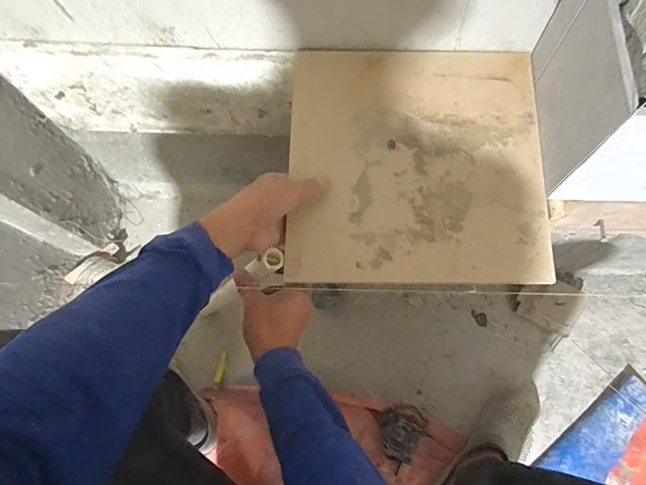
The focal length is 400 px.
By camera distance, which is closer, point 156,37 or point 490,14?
point 490,14

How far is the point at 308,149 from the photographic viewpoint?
1.553 ft

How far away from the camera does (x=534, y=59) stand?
1.585 feet

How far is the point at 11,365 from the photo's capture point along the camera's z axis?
27.8 centimetres

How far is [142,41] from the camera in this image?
0.545 meters

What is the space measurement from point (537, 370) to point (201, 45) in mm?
780

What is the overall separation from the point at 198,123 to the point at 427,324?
54.8 centimetres

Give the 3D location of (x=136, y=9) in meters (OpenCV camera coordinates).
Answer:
(-0.211, -0.267, 0.505)

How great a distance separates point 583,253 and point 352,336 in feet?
1.493

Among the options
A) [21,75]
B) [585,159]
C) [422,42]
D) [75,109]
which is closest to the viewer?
[585,159]

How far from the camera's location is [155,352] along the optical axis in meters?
0.333

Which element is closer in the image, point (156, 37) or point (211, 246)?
point (211, 246)

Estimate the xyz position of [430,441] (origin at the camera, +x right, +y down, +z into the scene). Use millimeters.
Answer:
(203, 373, 695)

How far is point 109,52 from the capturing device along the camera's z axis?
548 mm

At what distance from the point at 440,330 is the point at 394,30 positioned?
21.18 inches

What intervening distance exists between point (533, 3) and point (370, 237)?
0.316m

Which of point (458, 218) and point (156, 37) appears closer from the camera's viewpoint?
point (458, 218)

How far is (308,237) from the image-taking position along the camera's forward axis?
0.445 metres

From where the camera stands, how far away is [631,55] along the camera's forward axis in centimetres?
32.6

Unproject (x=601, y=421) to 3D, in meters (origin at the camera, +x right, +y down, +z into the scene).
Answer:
(0.512, 0.329, 0.655)

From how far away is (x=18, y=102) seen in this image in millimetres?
643

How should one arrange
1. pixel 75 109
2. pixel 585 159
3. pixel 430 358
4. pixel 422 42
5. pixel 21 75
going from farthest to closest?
pixel 430 358, pixel 75 109, pixel 21 75, pixel 422 42, pixel 585 159

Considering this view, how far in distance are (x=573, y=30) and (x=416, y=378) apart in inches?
23.64
